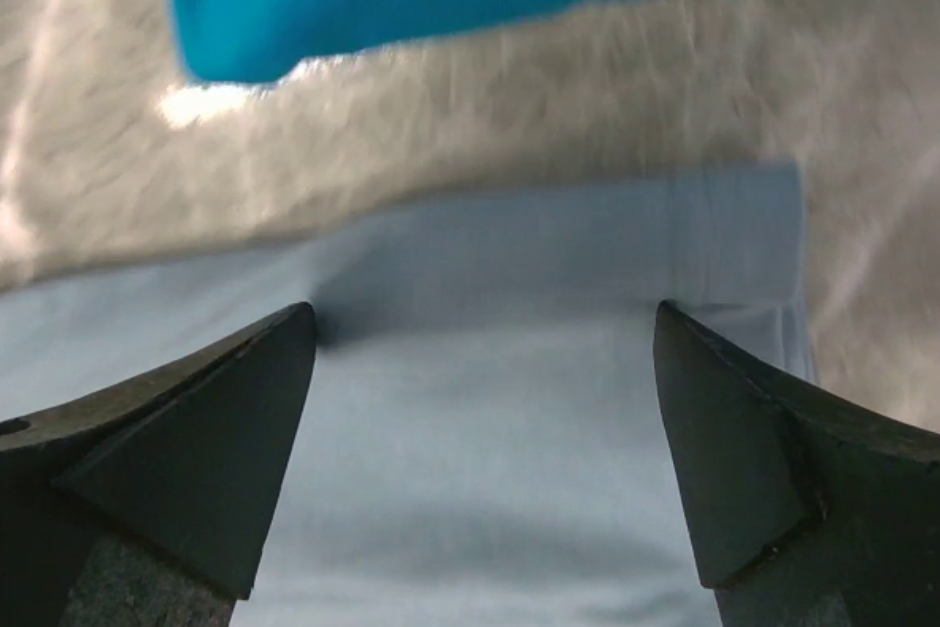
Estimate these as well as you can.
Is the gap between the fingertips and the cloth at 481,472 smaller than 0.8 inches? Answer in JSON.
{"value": false}

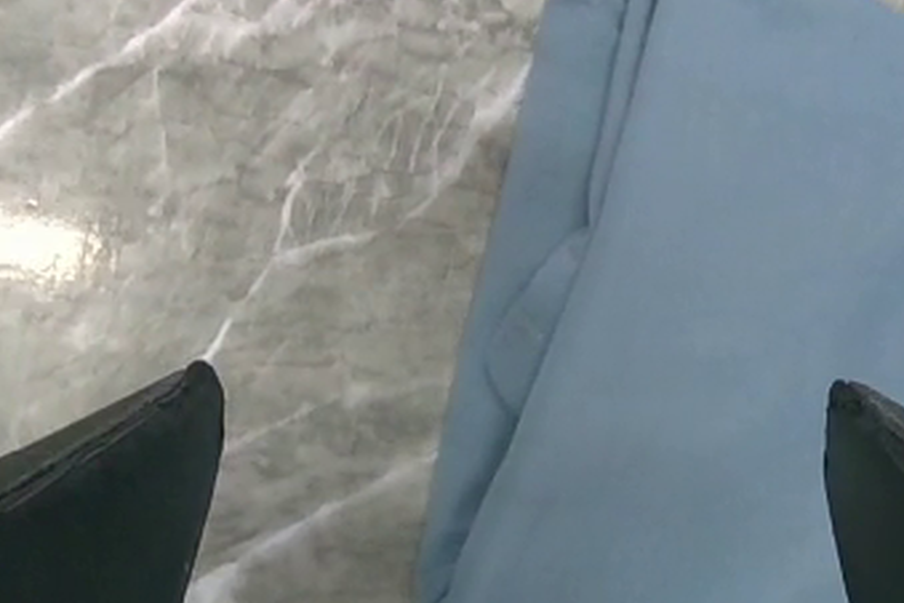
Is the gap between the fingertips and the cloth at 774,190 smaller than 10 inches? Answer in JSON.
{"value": true}

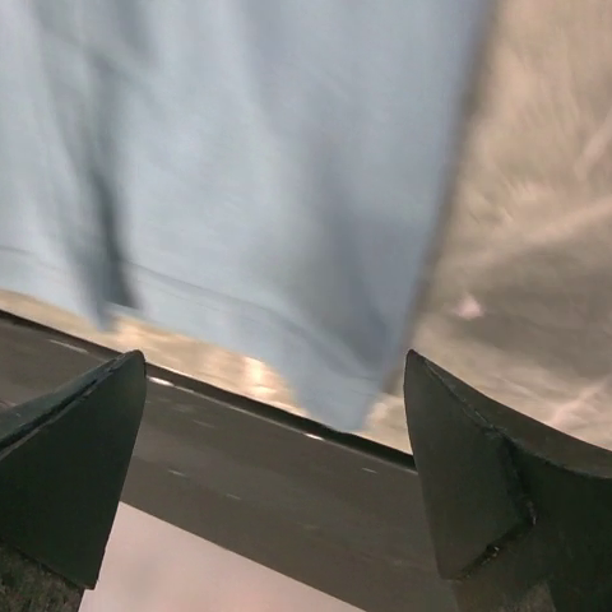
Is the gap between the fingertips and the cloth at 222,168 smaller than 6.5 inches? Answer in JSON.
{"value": true}

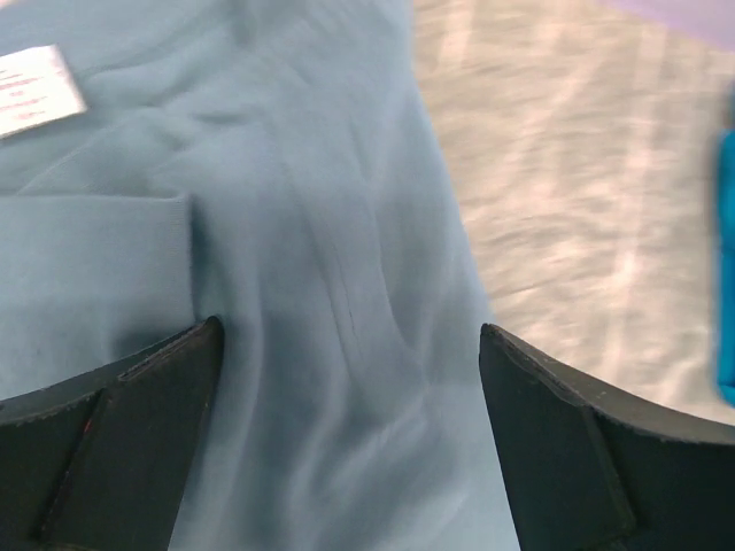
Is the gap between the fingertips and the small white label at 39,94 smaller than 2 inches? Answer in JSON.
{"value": false}

